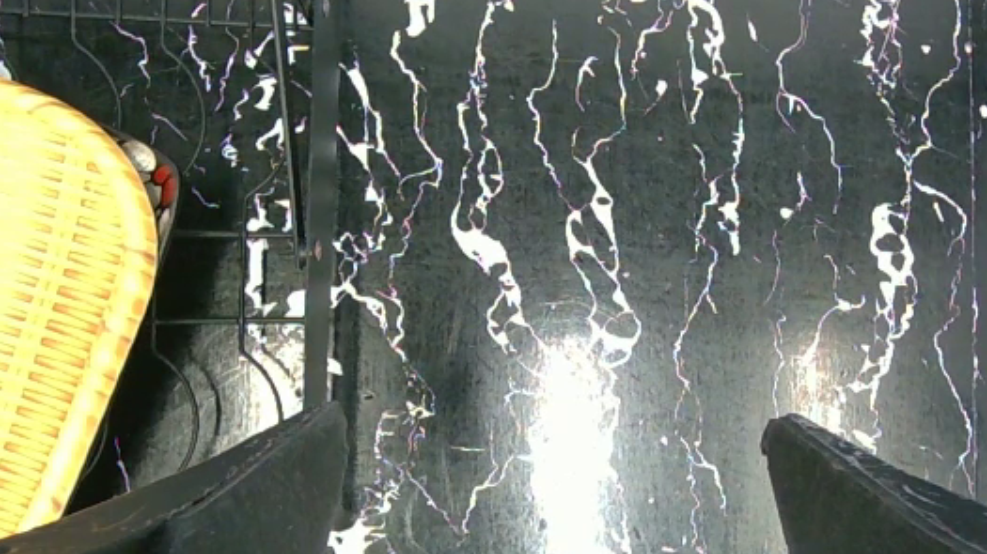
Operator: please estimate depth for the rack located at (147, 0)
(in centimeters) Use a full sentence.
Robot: The distance from the camera to the rack is 31.7 cm.
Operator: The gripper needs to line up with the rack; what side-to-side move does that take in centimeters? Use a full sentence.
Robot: Measured sideways from the fingers, the position of the rack is 18.5 cm left.
